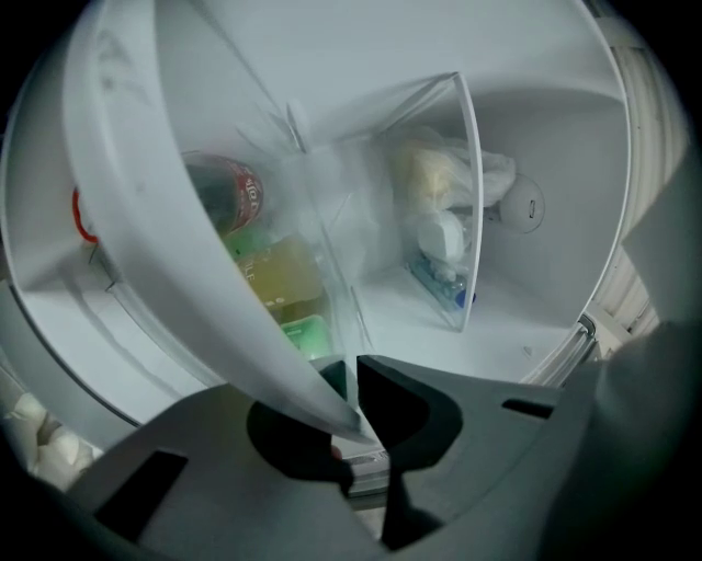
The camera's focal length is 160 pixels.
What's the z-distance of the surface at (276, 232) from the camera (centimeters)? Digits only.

39.4

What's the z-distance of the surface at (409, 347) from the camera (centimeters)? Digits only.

30.4

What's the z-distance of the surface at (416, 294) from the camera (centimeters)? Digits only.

41.6

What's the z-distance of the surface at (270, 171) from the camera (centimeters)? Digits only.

31.3

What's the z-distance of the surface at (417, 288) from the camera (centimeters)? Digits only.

43.0

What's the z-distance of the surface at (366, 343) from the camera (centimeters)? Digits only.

33.9

